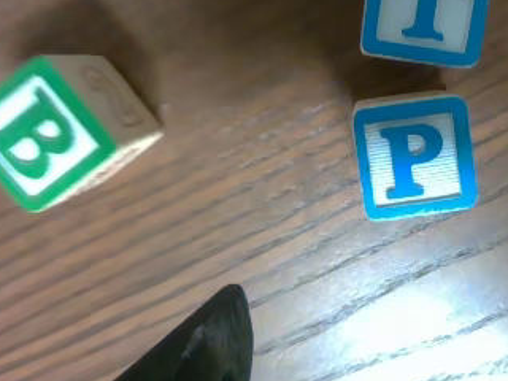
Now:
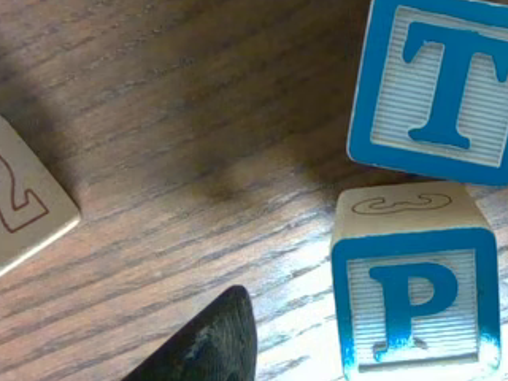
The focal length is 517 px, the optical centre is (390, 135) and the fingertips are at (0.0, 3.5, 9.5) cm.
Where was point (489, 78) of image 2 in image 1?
out of view
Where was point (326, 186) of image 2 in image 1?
[345, 99]
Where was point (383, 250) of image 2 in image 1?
[389, 116]
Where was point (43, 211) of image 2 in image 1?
[141, 120]
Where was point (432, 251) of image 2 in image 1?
[423, 115]
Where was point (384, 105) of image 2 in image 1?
[384, 13]
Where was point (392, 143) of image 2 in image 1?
[391, 39]
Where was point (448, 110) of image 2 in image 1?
[427, 15]
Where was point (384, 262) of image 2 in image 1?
[390, 125]
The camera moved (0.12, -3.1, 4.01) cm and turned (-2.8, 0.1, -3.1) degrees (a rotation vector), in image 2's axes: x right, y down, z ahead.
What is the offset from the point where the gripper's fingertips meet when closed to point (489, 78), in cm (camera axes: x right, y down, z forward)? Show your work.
Same point in image 1: out of view, so can't triangulate
Depth by eye ≈ 8.4 cm
Right of the camera = (x - centre x) × depth / focal length = (489 - 390) × 8.4 / 517 = 1.6 cm
Down from the camera = (y - centre y) × depth / focal length = (78 - 135) × 8.4 / 517 = -0.9 cm
Offset = (right, down, depth) - fingertips = (1.6, -0.9, 8.4) - (0.0, 3.5, 9.5) = (1.6, -4.4, -1.1) cm
Between the fingers? no
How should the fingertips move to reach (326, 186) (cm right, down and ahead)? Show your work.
Same point in image 1: (345, 99)
Lens distortion: small
Without the rotation = (345, 99) rotated by (2.8, -0.1, 3.1) degrees = (347, 71)
Parallax in y = 71 - 186 = -115 px
Pixels from centre = 71 - 135 = -64 px
Depth = (focal length × move down - pixels from centre × move ahead) / parallax = (517 × (-3.1) - (-64) × 4.01) / (-115) = (-1602.7 - (-256.64)) / (-115) = -1346.06 / (-115) = 11.7 cm
Right of the camera = (x - centre x) × depth / focal length = (326 - 390) × 11.7 / 517 = -1.4 cm
Down from the camera = (y - centre y) × depth / focal length = (186 - 135) × 11.7 / 517 = 1.2 cm
Offset = (right, down, depth) - fingertips = (-1.4, 1.2, 11.7) - (0.0, 3.5, 9.5) = (-1.4, -2.3, 2.2) cm
Between the fingers? no
